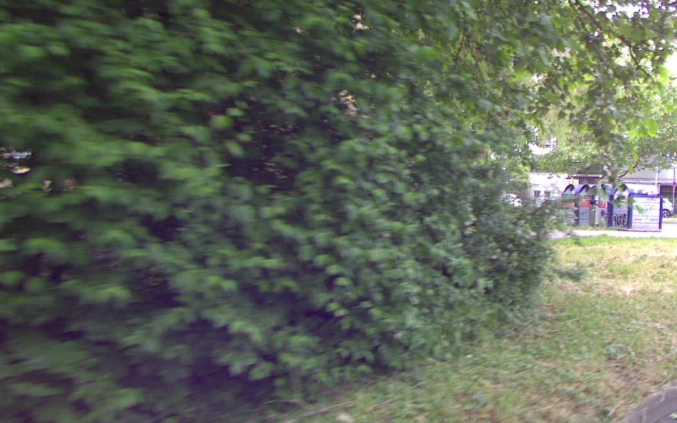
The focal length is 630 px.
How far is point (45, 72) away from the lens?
265 centimetres

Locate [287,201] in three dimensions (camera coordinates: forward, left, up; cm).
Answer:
(339, 26, 5)

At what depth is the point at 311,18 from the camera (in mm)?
3061

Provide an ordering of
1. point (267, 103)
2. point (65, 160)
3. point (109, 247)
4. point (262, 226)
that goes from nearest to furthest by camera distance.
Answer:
point (65, 160) < point (109, 247) < point (267, 103) < point (262, 226)

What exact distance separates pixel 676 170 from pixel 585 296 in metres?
43.6

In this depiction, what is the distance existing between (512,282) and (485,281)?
1.31 feet

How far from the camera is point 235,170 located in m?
3.96

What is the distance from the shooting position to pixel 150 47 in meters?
2.76

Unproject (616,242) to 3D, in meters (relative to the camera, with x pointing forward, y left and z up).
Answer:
(15.79, -7.22, -0.79)

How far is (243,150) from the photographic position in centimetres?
361

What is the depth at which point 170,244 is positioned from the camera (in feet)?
9.70

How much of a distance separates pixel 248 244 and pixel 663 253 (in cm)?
1183

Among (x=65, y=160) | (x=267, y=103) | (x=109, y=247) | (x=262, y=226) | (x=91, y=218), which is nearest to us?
(x=65, y=160)

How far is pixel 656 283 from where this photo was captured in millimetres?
8733

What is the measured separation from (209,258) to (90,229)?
1.94ft

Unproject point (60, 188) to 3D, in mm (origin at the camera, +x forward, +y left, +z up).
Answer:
(2695, 1101, 92)

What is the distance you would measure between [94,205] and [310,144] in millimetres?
1562

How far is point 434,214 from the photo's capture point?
16.1ft

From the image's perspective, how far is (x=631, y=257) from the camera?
12300mm

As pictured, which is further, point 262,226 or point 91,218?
point 262,226

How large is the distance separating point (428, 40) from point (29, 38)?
74.8 inches

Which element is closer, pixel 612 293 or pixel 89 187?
pixel 89 187

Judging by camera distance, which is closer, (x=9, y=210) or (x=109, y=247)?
(x=9, y=210)
